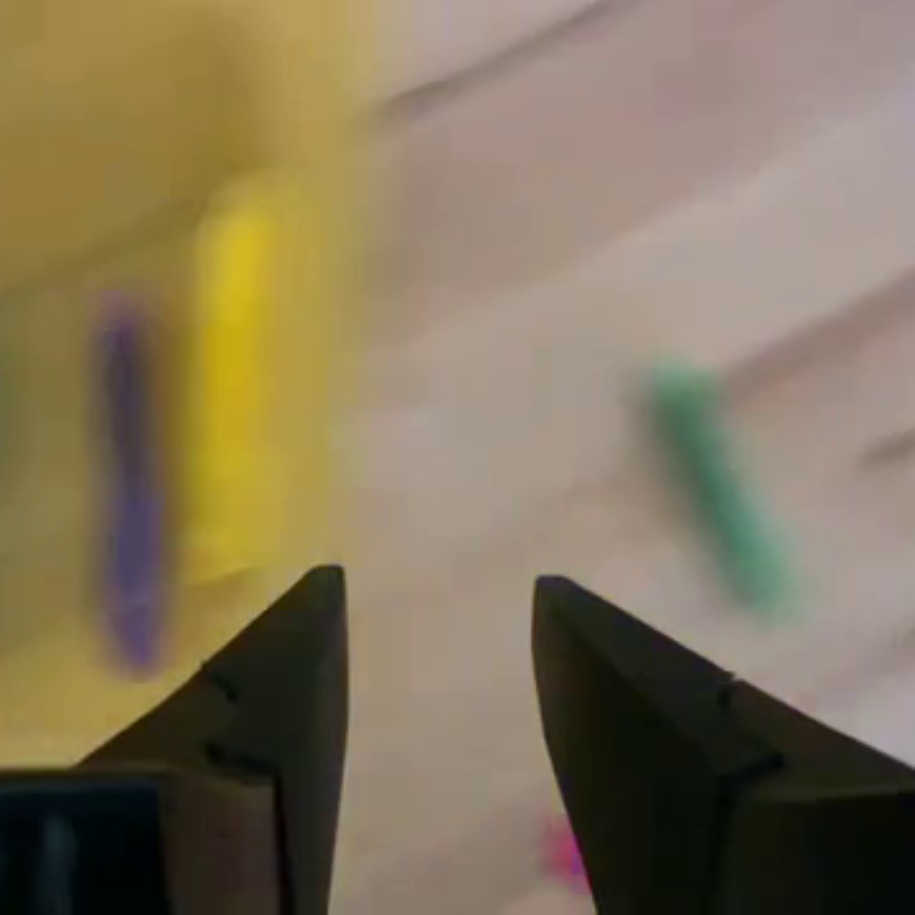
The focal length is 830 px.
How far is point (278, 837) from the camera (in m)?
0.061
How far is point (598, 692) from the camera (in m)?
0.083
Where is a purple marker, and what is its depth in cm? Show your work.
Pixel: (133, 562)
Edges: (121, 295), (136, 666)
Size in the image = sqrt((136 - 121)^2 + (666 - 295)^2) = 371 px
Physical size: about 8.7 cm
Depth = focal length * physical size / size in the image = 830 * 8.7 / 371 = 19.5 cm
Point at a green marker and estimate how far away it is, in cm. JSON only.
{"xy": [692, 433], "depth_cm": 21.3}
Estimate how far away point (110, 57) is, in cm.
15.7
